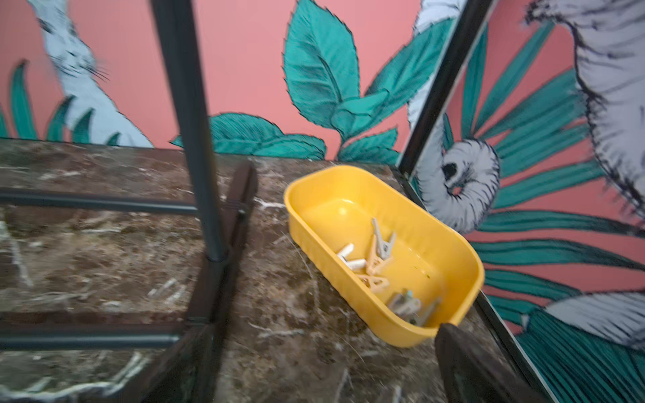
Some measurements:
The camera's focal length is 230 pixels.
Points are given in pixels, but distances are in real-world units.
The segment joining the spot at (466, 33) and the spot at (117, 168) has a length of 66 cm.
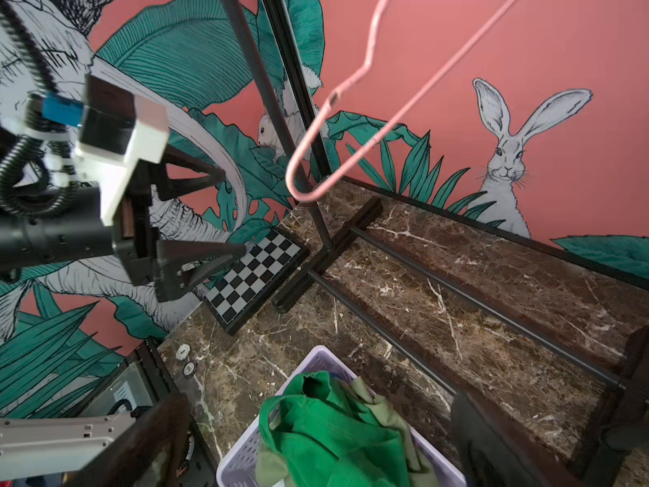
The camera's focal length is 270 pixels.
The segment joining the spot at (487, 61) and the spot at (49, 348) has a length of 101 cm.
